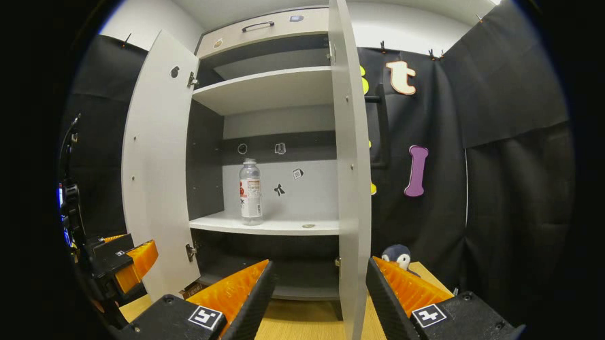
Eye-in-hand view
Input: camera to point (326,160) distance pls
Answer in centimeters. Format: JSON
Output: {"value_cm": 77.8}
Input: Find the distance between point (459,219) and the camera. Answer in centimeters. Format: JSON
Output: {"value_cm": 81.9}
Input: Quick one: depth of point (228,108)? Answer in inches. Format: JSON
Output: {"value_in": 29.5}
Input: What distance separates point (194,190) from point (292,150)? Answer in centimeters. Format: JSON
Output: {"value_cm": 40.6}
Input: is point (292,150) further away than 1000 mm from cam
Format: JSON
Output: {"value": false}
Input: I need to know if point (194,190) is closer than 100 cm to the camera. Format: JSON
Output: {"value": true}
